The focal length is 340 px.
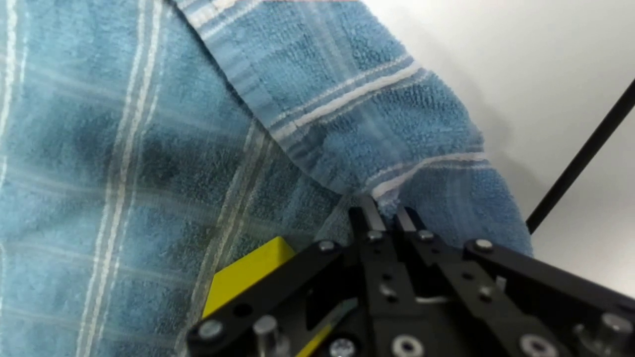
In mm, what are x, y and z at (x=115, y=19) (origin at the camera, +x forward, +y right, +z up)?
(150, -87, 70)

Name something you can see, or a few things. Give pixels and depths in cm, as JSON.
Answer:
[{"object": "yellow block", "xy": [248, 272], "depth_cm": 18.9}]

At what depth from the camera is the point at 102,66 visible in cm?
15.7

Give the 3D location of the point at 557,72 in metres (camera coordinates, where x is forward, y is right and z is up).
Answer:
(0.167, 0.121, 0.052)

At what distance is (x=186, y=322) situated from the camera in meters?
0.226

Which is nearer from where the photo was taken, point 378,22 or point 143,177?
point 378,22

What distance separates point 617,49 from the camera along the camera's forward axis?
16.5cm

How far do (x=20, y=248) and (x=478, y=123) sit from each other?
259 mm

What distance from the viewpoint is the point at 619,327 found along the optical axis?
0.267 feet

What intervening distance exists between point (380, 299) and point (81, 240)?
181 millimetres

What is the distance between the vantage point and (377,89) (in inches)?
6.09

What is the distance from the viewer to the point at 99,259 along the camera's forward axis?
199 millimetres

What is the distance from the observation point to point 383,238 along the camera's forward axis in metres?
0.120

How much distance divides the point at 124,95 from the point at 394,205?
0.455 ft

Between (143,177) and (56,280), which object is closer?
(143,177)

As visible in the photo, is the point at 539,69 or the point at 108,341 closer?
the point at 539,69

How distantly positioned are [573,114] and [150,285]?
0.852 feet

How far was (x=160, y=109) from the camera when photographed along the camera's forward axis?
16.5 centimetres
